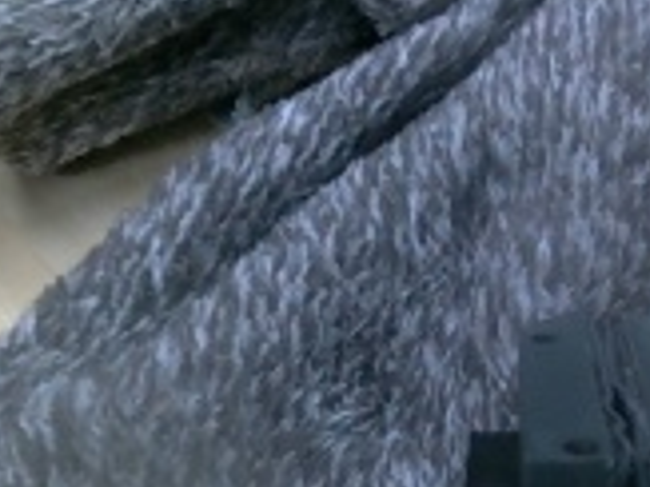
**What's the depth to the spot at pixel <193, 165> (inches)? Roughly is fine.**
6

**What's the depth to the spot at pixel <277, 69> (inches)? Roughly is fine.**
7

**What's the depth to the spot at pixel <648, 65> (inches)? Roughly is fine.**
5

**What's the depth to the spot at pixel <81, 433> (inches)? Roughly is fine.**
5

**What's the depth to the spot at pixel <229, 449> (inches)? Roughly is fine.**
5

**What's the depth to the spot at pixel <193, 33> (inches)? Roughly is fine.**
7

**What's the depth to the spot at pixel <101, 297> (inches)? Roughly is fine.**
5

